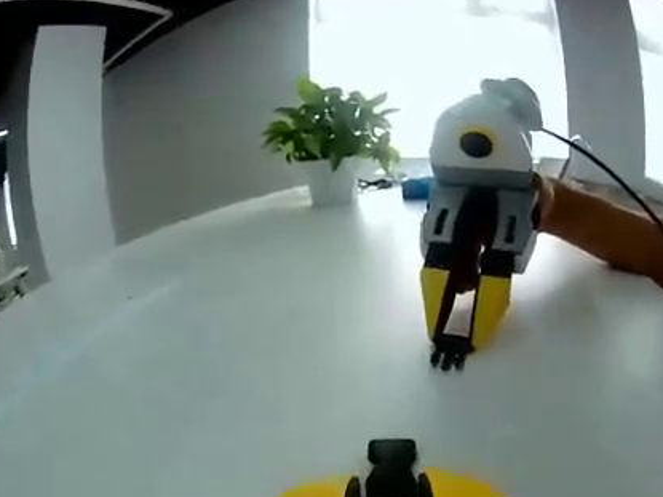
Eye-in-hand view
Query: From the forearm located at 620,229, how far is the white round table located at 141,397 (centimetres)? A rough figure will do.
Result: 47
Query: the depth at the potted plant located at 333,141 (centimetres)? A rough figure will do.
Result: 81
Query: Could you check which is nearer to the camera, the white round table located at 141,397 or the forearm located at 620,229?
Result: white round table
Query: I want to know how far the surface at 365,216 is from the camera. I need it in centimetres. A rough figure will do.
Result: 68
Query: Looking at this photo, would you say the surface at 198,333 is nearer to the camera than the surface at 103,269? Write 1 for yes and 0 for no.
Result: 1
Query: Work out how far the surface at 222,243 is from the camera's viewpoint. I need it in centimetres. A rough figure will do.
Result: 60
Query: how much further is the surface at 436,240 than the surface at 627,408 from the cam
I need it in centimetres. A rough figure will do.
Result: 12
